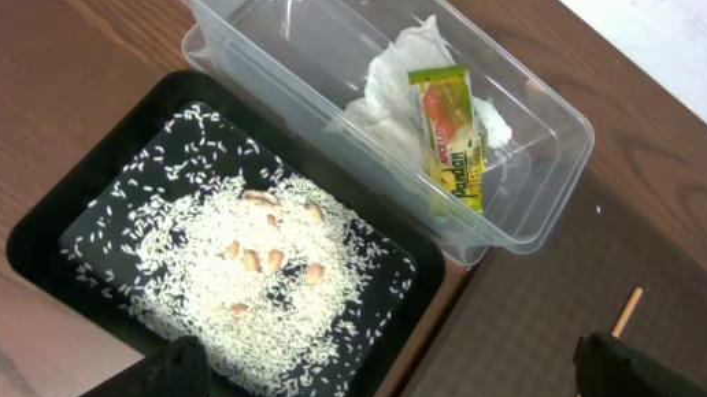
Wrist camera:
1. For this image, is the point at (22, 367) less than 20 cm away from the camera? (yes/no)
no
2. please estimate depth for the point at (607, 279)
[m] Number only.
0.439
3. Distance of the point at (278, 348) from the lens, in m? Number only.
0.363
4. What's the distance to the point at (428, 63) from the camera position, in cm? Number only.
38.8
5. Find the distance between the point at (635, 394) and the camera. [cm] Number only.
7.1
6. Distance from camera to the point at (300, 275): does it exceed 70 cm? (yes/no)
no
